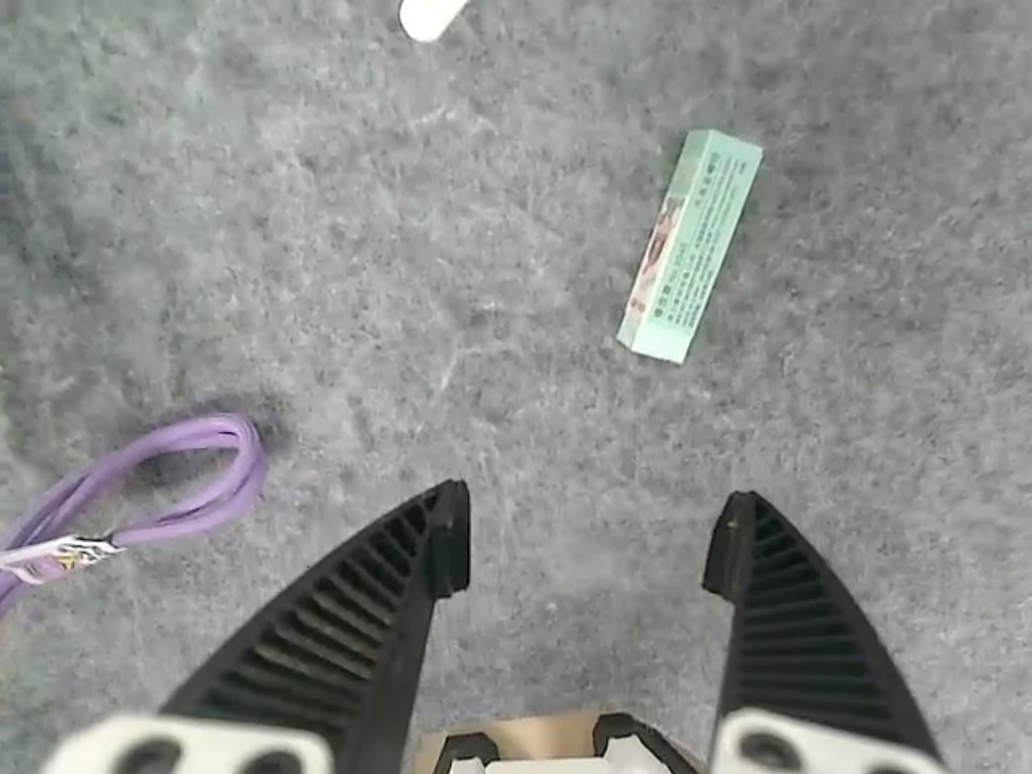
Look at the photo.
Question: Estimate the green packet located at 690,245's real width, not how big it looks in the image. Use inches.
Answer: roughly 0.8 in

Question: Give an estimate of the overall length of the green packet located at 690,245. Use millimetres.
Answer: 60 mm or so.

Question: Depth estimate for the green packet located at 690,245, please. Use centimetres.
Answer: Somewhere near 19.2 cm.

